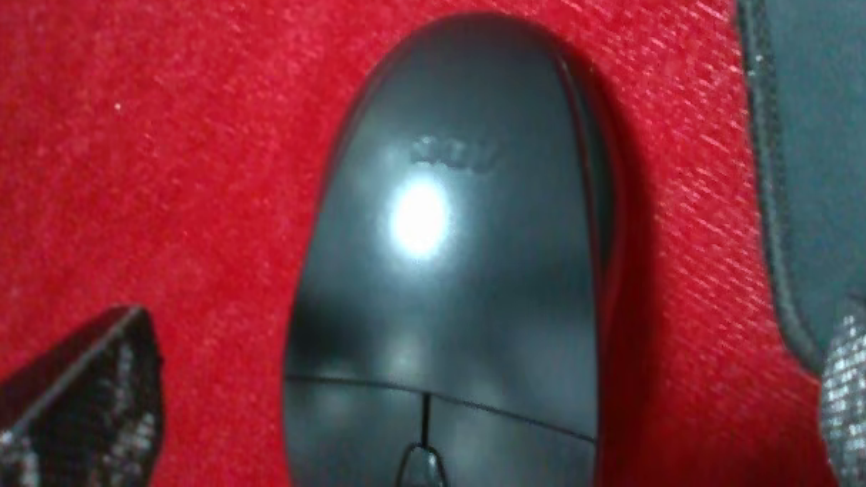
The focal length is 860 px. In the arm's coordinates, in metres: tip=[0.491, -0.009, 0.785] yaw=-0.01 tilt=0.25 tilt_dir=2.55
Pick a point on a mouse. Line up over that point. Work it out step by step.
Mouse: at (457, 259)
Spot straight below the gripper: (504, 318)
Gap right in the picture ≈ -0.008 m
Gap up in the picture ≈ 0.009 m
Picture right, in the arm's axes = (cos(yaw), sin(yaw)) = (cos(-0.01), sin(-0.01)) = (1.000, -0.010)
Picture up, in the arm's axes = (-sin(yaw), cos(yaw)) = (0.010, 1.000)
Move = gap right × picture right + gap up × picture up = -0.008 × (1.000, -0.010) + 0.009 × (0.010, 1.000) = (-0.008, 0.009) m
Goal = tip + move = (0.491, -0.009) + (-0.008, 0.009) = (0.483, 0.000) m
Distance to move = √((-0.008)² + 0.009²) = 0.012 m
Lined up already (within 0.02 m)? 0.012 < 0.02, so yes
